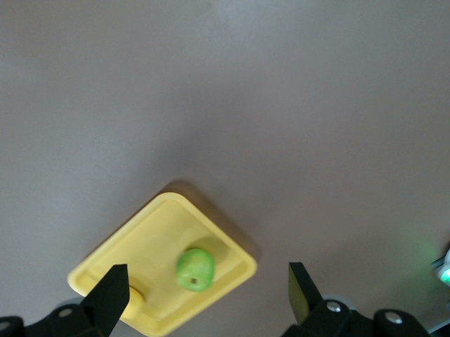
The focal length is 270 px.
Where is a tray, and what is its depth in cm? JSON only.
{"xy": [151, 239], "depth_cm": 56.7}
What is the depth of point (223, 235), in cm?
52.7
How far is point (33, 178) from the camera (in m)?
0.508
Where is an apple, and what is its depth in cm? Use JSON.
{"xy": [194, 269], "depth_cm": 52.1}
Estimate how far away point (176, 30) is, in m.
0.413
